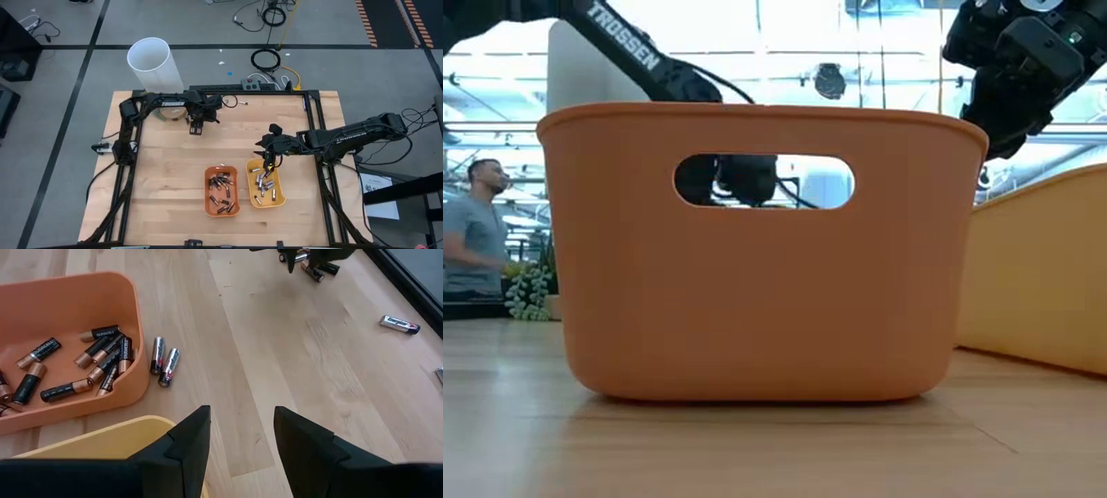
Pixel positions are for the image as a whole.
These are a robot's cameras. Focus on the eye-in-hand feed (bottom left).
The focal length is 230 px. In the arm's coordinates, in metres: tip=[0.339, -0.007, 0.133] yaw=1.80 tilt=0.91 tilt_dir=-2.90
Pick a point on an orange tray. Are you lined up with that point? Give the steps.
Orange tray: pixel (131, 331)
Spot straight below the gripper: (235, 464)
Error right in the picture: about -0.135 m
Error up in the picture: about 0.163 m
Picture right, in the arm's axes = (cos(yaw), sin(yaw)) = (cos(1.80), sin(1.80)) = (-0.227, 0.974)
Picture up, in the arm's axes = (-sin(yaw), cos(yaw)) = (-0.974, -0.227)
Move = error right * picture right + error up * picture up = -0.135 * (-0.227, 0.974) + 0.163 * (-0.974, -0.227) = (-0.128, -0.168) m
New position = tip + move = (0.339, -0.007) + (-0.128, -0.168) = (0.211, -0.175) m
Distance to move = sqrt((-0.128)^2 + (-0.168)^2) = 0.211 m
Lined up (within 0.02 m)? 0.211 >= 0.02, so no
